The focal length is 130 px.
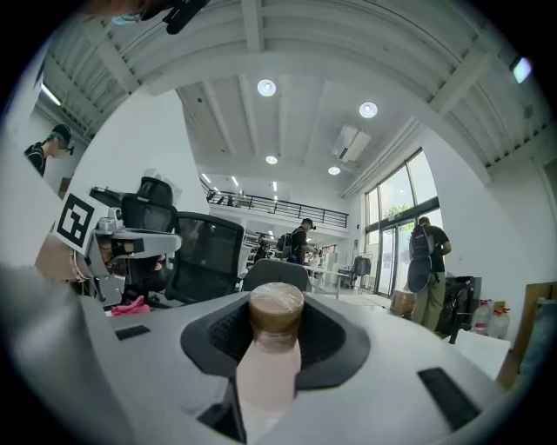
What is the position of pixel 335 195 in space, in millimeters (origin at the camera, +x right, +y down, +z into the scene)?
(2900, -1480, 6401)

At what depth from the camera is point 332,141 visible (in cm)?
446.2

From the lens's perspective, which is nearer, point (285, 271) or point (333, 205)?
point (285, 271)

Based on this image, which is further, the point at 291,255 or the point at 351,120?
the point at 351,120

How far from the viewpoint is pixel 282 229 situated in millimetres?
6365

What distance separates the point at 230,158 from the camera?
19.521 ft

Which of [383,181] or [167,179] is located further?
[383,181]

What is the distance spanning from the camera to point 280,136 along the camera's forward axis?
4746 millimetres

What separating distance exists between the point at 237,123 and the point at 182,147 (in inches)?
117.27

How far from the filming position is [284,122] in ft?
13.510

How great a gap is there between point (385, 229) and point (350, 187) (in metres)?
2.579

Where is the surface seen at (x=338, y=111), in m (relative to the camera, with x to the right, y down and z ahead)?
(1.913, -3.689, 3.280)

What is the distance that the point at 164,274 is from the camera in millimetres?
751

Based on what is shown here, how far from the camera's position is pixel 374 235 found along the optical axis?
4.571 metres

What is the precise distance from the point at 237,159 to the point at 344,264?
7.285m

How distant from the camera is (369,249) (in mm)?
4687

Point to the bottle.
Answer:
[271,348]

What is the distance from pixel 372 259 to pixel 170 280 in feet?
18.983
